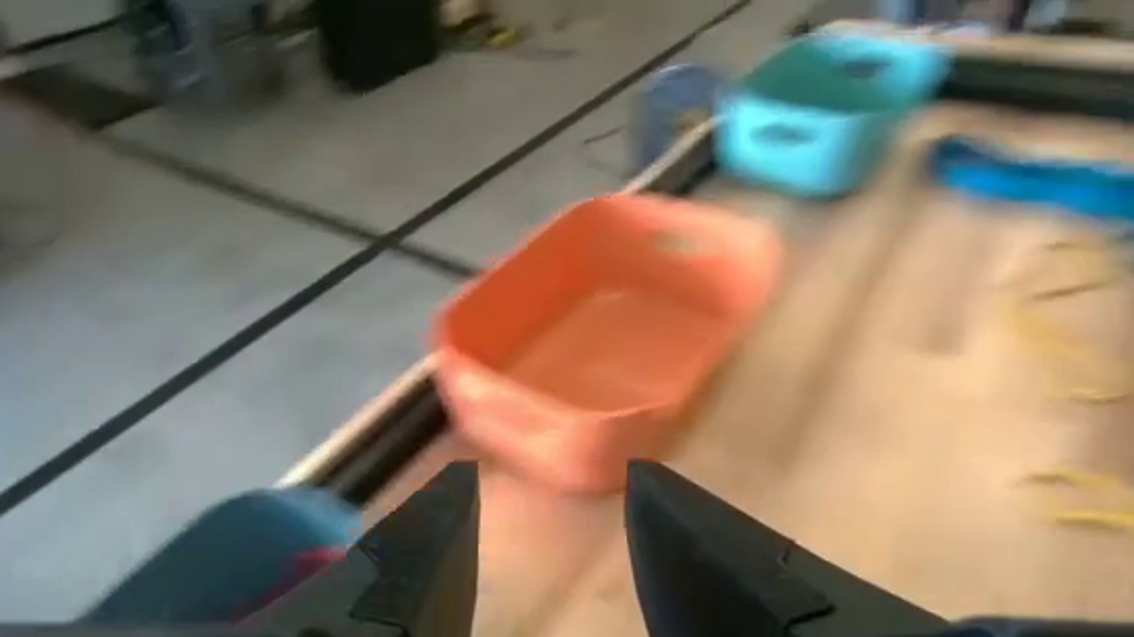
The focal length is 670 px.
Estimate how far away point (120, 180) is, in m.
2.736
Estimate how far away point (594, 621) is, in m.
0.240
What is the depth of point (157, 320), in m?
1.948
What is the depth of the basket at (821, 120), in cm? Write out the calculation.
Real size ≈ 11.0 cm
Opposite edges: (724, 103), (900, 123)
Apparent size = √((900 - 724)² + (123 - 103)²) = 177 px
Depth = focal length × real size / apparent size = 670 × 11.0 / 177 = 41.6 cm
